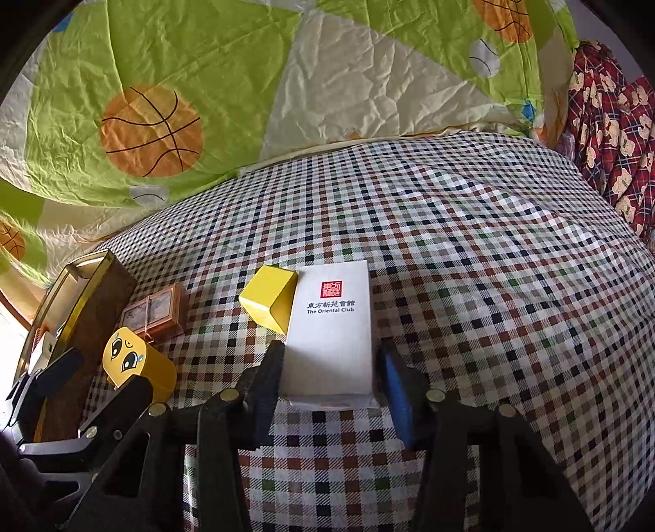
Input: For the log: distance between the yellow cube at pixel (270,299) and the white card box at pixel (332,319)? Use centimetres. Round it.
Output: 4 cm
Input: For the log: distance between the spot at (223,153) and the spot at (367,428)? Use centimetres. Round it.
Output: 34 cm
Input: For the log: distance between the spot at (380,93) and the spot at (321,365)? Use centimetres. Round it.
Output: 32 cm
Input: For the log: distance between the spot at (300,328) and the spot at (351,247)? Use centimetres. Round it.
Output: 9 cm
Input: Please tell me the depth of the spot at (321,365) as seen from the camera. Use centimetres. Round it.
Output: 10 cm
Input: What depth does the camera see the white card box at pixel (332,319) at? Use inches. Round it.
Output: 5 in
